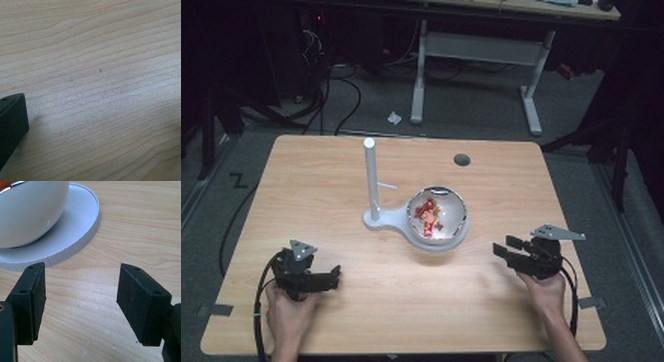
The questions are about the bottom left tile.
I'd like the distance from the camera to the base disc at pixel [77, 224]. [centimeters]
21.6 cm.
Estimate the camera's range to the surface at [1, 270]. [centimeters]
20.7 cm.
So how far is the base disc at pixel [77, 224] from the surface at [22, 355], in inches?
5.9 in.
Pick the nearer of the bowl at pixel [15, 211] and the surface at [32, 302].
The surface at [32, 302].
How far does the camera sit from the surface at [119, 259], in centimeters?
19.5 cm.
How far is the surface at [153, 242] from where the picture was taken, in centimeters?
20.3 cm.
